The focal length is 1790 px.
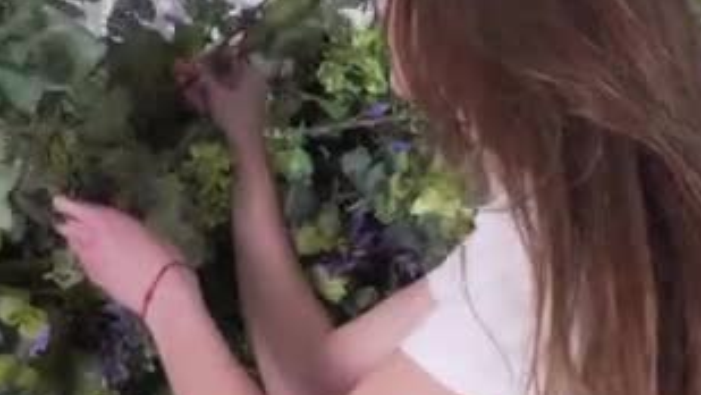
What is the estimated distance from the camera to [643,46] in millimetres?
872

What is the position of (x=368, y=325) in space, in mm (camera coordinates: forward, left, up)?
(1030, -10, -74)

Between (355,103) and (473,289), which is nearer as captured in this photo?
(473,289)

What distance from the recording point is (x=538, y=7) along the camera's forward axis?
0.86m

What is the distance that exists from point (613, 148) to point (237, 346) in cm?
29

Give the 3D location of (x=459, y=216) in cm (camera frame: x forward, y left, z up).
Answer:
(102, -6, -1)

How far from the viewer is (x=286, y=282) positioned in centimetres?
101

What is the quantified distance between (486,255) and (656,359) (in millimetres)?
100

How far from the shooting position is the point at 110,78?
1001 mm

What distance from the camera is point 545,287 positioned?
33.7 inches

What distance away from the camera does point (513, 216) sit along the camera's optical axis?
88cm

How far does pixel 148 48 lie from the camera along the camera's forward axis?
1018 millimetres

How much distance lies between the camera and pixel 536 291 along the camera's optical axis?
86 centimetres

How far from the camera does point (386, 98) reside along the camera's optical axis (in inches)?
42.4

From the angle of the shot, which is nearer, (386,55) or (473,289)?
(473,289)

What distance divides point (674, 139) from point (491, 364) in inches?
5.5

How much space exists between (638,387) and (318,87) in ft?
1.07

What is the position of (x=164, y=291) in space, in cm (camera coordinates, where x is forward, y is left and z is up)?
(90, 9, -5)

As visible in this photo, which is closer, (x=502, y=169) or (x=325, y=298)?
(x=502, y=169)

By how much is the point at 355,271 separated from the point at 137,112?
17cm

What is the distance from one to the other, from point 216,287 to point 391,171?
0.40 feet
